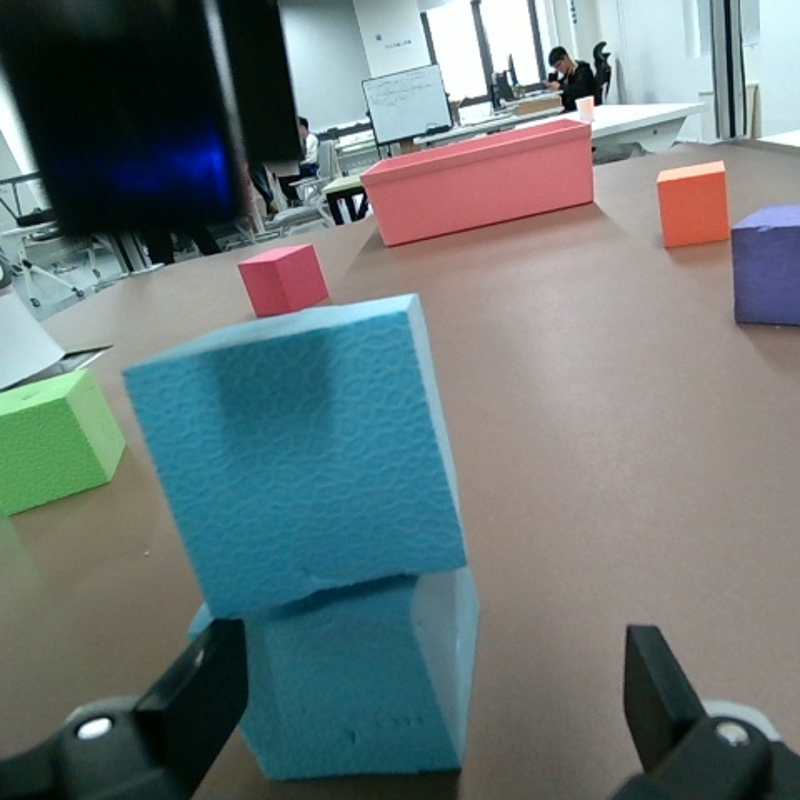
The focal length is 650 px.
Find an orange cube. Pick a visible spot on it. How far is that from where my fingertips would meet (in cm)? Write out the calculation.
Where the fingertips would meet: pixel (441, 637), depth ≈ 16.4 cm
Orange cube: pixel (692, 192), depth ≈ 59.1 cm
Ahead = object depth - fingertip depth = 59.1 - 16.4 = 42.7 cm
Right of the fingertips ≈ 20.2 cm
Down from the fingertips ≈ -25.3 cm
Straight-line distance = √(ahead² + right² + down²) = √(42.7² + 20.2² + (-25.3)²) = 53.6 cm
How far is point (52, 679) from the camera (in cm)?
24.7
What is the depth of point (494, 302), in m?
0.574
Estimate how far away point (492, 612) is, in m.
0.231
